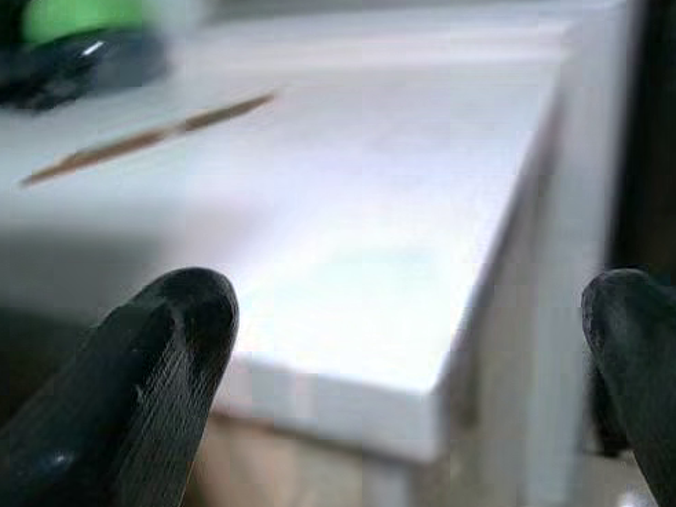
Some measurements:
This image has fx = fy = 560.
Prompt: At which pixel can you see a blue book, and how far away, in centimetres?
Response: Not in view.

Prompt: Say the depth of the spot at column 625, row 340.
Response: 8.7 cm.

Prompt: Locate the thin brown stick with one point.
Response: column 149, row 139

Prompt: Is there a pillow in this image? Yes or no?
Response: No.

